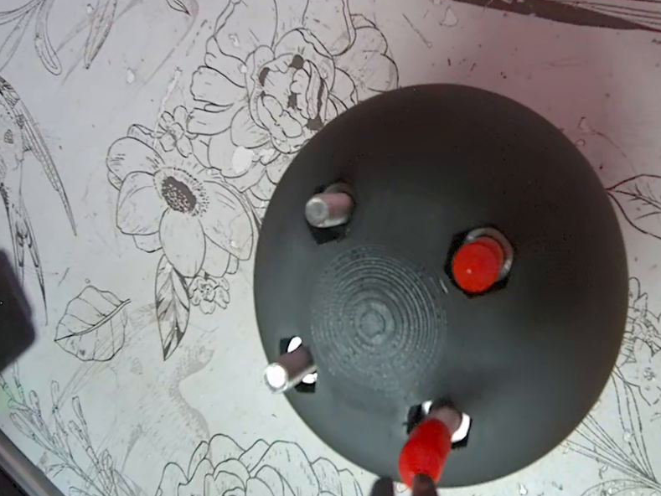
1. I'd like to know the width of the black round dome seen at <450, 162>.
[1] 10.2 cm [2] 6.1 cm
1
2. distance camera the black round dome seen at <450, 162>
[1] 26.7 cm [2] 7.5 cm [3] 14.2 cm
3
